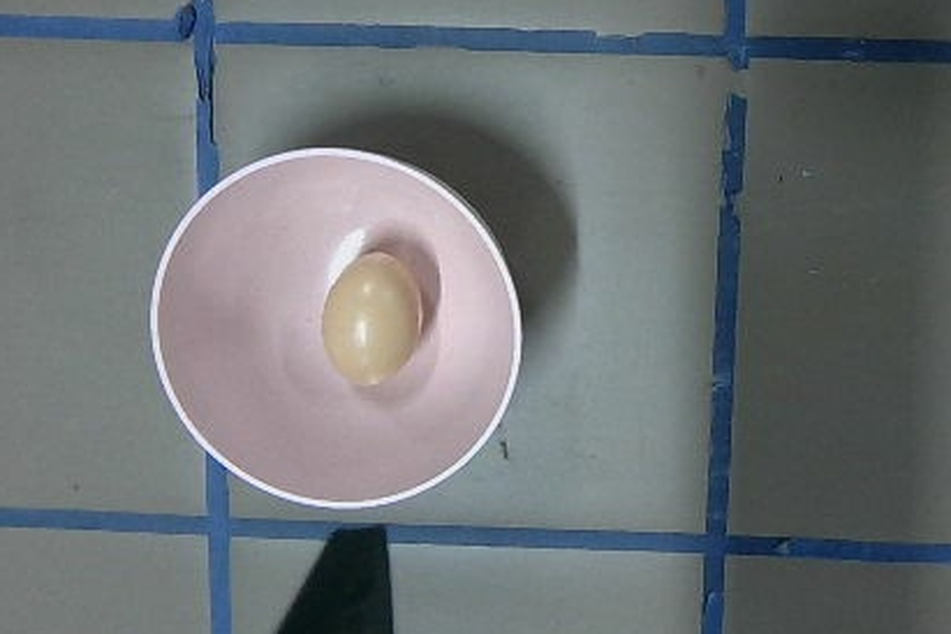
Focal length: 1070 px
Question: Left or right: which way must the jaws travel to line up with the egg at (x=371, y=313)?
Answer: left

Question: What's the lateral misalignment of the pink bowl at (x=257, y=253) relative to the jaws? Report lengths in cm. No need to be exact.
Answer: 18 centimetres to the left

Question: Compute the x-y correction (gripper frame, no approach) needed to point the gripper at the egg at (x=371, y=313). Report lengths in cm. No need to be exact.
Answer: 12 centimetres to the left / 4 centimetres down

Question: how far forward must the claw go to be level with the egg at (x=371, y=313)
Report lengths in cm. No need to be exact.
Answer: 30 centimetres

